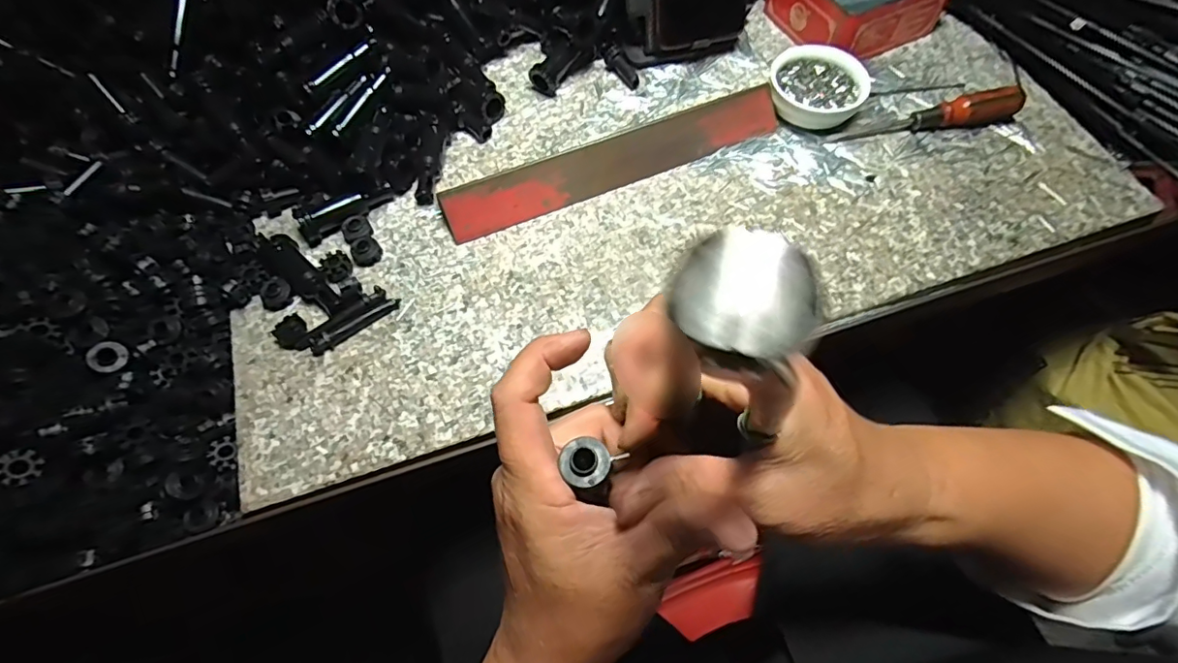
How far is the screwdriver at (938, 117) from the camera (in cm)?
40.5
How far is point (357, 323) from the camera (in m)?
0.340
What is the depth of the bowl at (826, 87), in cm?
41.6
